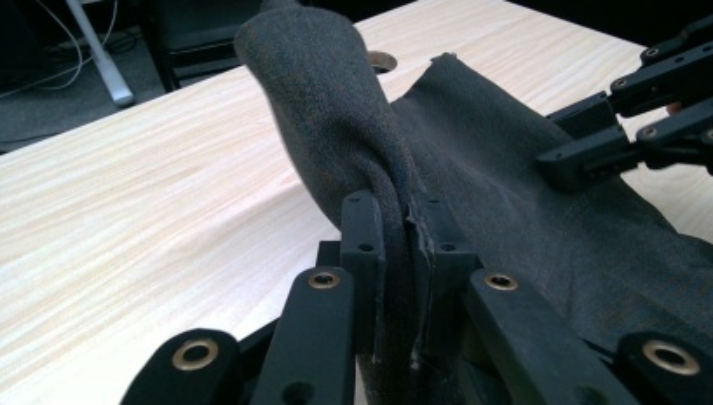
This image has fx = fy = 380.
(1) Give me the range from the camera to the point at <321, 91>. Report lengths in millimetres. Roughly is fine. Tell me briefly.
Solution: Depth: 107 millimeters.
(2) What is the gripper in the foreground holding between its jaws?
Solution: Dark grey fabric
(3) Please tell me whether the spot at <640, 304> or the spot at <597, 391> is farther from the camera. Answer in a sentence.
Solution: It's the spot at <640, 304>.
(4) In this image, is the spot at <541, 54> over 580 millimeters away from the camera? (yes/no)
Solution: no
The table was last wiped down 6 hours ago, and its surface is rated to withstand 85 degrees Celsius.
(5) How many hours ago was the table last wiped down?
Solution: The table was last wiped down 6 hours ago.
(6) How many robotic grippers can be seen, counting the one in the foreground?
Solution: There are two grippers.
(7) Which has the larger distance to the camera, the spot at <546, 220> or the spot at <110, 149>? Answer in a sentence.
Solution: The spot at <110, 149> is deeper.
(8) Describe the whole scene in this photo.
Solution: A black robotic gripper in the foreground is working with dark grey fabric on a light wood-grain table. Another black gripper reaches in from the right side. Beyond the table, a dark floor with cables and a pale metal leg can be seen.
